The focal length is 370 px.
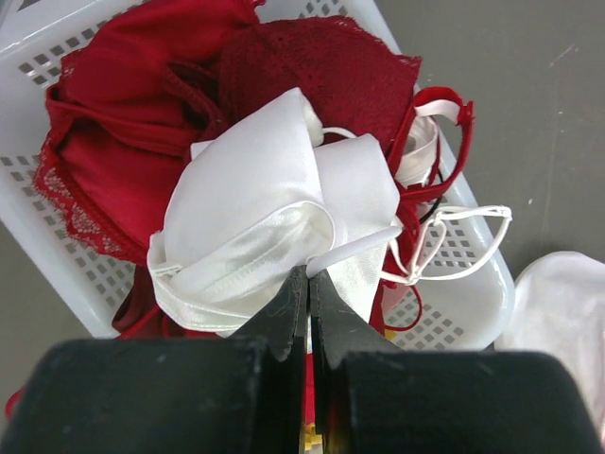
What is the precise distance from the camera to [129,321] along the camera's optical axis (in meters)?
0.22

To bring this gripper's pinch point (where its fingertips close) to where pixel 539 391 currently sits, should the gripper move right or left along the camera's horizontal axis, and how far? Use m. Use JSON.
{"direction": "right", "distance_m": 0.019}

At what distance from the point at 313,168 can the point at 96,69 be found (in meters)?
0.15

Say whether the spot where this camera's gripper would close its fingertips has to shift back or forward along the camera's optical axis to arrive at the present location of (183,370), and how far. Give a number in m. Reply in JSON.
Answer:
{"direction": "back", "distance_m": 0.117}

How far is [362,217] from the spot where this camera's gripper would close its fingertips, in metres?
0.04

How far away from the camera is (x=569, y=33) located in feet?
1.35

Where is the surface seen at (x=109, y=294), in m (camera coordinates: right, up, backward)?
(-0.129, -0.044, -0.239)

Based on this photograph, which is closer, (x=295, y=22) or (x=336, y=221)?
(x=336, y=221)

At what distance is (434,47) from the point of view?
0.37 meters

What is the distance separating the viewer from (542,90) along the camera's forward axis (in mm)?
408

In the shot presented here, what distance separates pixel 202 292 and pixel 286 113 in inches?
3.37

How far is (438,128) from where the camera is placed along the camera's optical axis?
10.00 inches

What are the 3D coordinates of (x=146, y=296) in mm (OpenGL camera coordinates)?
(-100, -43, -229)

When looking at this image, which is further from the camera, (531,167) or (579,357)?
(531,167)

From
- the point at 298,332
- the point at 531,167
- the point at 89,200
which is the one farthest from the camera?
the point at 531,167

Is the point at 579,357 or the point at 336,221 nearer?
the point at 336,221

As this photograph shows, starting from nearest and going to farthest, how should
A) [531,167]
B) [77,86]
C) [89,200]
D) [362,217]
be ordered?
[362,217], [77,86], [89,200], [531,167]

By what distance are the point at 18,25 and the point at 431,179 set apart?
0.26 m

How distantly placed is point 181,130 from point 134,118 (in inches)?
1.07

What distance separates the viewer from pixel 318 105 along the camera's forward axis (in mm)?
212

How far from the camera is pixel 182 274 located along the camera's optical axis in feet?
0.51

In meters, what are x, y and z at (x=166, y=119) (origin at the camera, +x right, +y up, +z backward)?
(-0.088, 0.067, -0.229)

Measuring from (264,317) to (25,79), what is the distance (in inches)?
9.12

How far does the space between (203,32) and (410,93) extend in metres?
0.14

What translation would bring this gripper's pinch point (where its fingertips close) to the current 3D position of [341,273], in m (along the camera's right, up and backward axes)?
(0.013, 0.000, -0.004)

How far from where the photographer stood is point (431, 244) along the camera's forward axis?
32.6 cm

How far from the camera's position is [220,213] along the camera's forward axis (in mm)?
159
